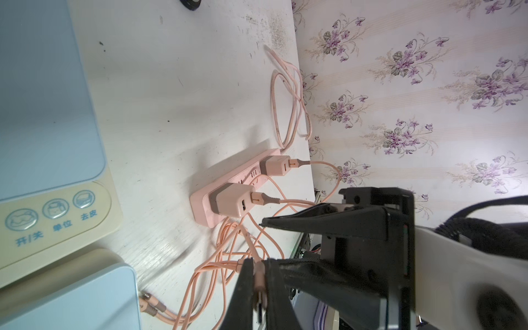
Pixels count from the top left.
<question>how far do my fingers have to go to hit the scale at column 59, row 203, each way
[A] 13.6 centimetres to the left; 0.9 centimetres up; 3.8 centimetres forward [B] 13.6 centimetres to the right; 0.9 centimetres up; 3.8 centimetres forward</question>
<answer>A</answer>
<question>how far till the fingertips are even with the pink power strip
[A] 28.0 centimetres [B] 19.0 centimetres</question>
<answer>B</answer>
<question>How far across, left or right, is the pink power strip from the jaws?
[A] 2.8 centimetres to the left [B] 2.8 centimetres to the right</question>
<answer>A</answer>
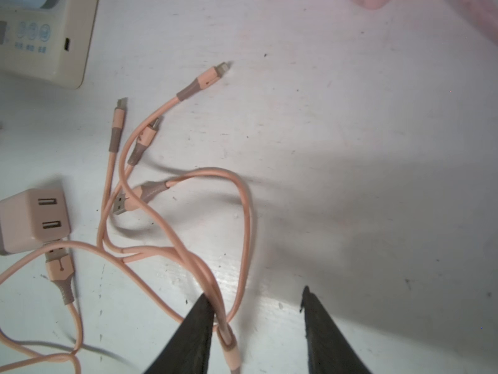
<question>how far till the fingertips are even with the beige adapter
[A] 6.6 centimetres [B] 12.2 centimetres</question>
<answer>A</answer>
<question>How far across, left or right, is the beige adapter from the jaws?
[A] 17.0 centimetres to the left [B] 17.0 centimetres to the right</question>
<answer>A</answer>
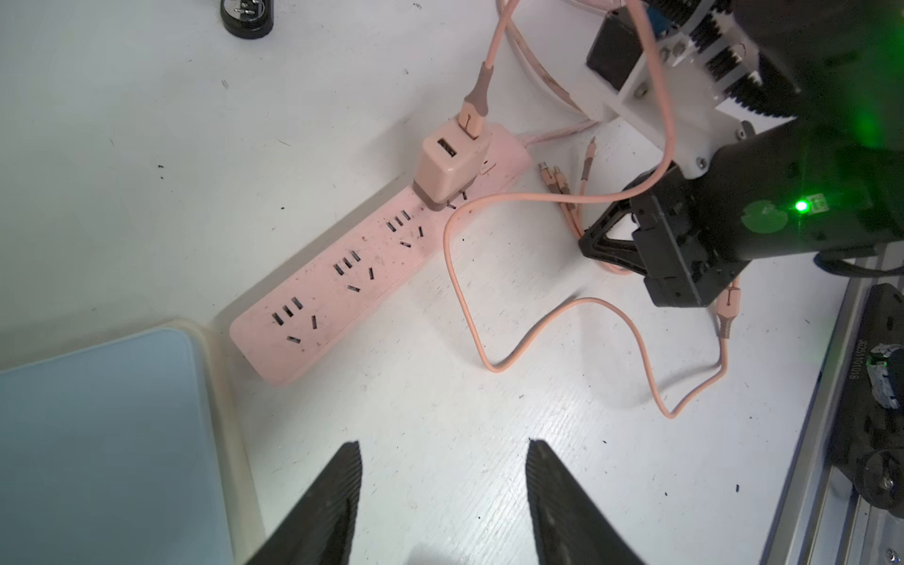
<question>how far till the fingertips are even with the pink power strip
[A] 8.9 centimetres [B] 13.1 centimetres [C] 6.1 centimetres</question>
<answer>A</answer>
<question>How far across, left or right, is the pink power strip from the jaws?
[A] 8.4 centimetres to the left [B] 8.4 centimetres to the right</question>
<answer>A</answer>
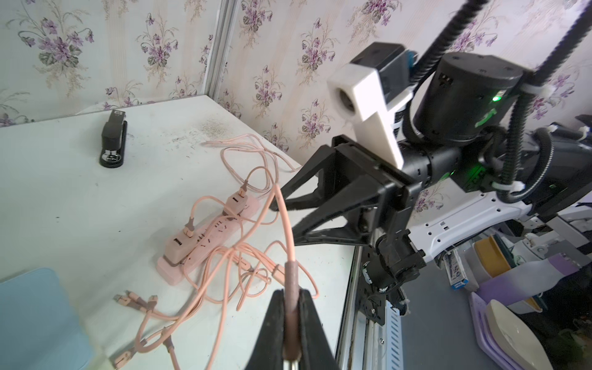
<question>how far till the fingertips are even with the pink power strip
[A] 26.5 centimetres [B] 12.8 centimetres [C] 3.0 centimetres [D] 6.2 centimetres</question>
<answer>A</answer>
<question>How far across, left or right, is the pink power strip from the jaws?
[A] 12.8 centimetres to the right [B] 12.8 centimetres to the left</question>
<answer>B</answer>
